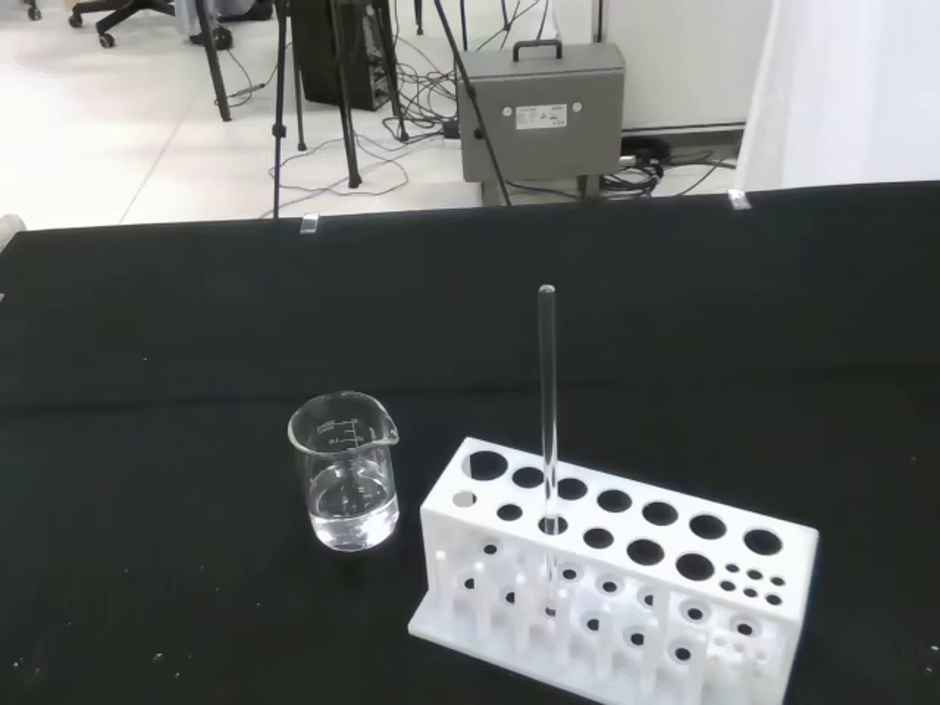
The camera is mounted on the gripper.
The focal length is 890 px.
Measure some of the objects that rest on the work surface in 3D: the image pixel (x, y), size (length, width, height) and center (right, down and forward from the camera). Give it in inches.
1. glass beaker: [341, 441]; [2.7, 2.7, 3.9]; [-3.4, 3.4, 25.2] in

